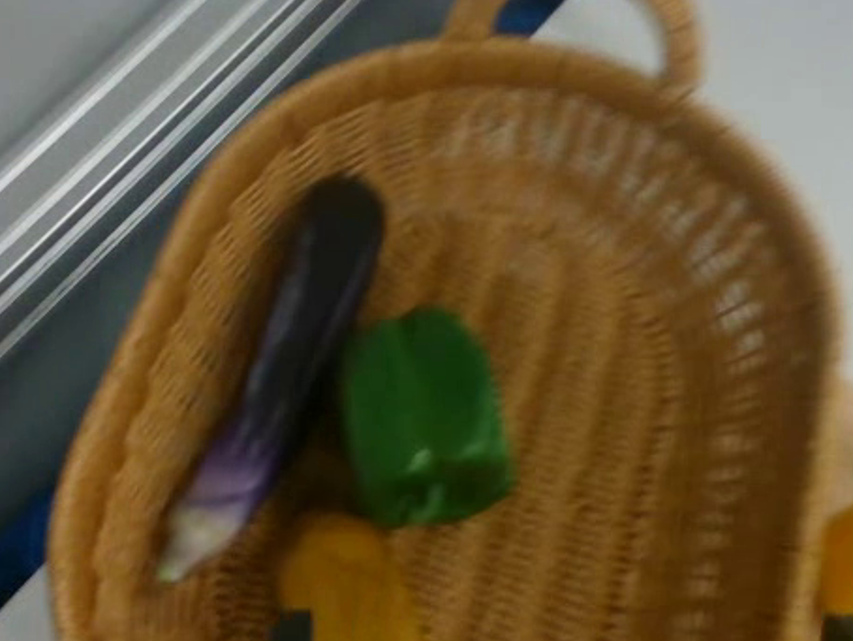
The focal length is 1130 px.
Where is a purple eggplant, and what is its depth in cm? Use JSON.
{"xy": [297, 348], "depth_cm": 47.0}
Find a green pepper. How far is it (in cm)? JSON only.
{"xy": [418, 422], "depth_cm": 42.6}
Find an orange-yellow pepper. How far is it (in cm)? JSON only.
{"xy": [354, 619], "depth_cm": 40.9}
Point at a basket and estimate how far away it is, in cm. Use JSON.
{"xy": [746, 348], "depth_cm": 46.1}
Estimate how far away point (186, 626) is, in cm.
45.6
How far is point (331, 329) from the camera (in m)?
0.475
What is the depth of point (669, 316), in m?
0.496
